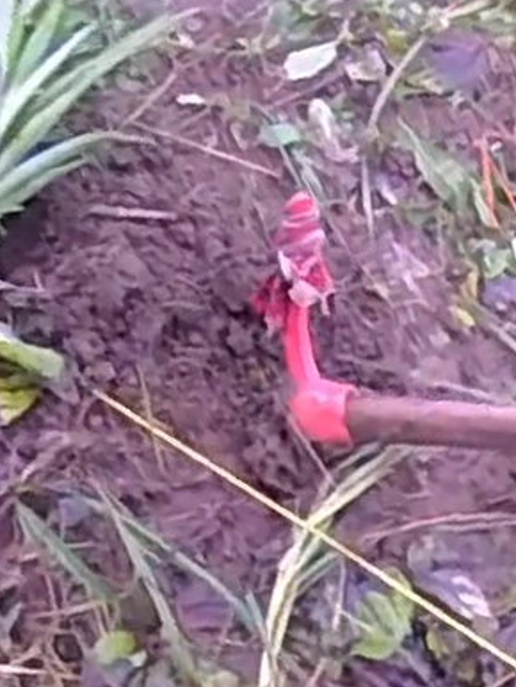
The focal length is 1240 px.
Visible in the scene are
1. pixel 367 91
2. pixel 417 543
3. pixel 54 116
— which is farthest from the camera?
pixel 367 91

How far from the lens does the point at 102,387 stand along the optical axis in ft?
4.054

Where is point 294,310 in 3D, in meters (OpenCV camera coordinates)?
(0.036, -0.032, 1.222)

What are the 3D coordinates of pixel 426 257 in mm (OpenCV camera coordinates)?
(200, -103, 1484)

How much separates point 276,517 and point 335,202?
414mm

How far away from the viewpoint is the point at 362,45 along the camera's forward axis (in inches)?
63.83

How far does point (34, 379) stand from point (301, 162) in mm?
464

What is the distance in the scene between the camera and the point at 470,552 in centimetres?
128.1

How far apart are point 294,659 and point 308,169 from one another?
1.991 feet

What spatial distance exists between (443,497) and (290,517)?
18.5cm

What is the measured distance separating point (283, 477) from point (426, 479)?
0.549ft

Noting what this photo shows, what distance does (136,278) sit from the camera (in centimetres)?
127.6

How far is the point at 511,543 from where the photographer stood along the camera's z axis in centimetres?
129.5

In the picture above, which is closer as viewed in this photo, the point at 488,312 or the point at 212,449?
the point at 212,449

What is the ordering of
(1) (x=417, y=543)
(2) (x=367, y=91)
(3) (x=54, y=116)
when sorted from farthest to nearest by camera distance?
1. (2) (x=367, y=91)
2. (3) (x=54, y=116)
3. (1) (x=417, y=543)

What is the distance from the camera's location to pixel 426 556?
1.260m

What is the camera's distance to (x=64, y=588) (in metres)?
1.118

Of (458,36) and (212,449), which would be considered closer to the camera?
(212,449)

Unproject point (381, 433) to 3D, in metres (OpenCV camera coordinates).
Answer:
(0.124, 0.091, 1.253)

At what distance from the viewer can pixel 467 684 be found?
1201mm

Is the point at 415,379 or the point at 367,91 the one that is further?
the point at 367,91

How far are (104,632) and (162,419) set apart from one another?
23.9cm

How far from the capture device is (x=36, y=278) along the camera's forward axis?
4.413 ft
